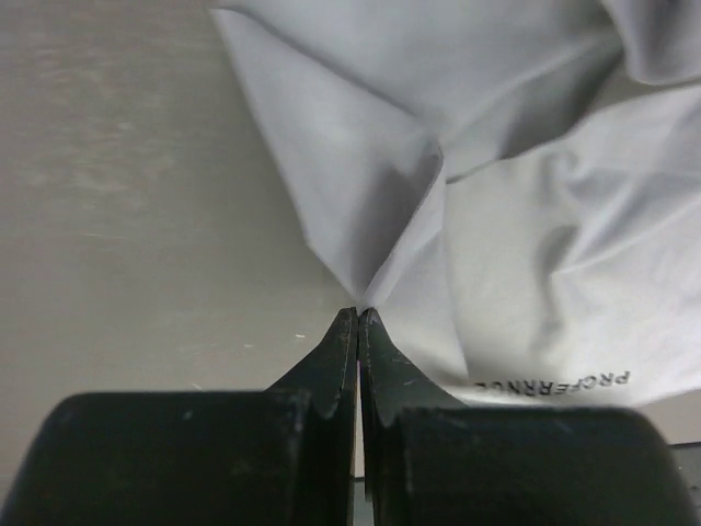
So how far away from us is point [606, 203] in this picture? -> About 158 mm
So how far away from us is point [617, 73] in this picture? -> About 134 mm
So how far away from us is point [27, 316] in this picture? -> About 156 mm
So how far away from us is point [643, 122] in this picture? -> About 143 mm
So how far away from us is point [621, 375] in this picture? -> About 207 mm
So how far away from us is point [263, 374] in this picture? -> About 184 mm
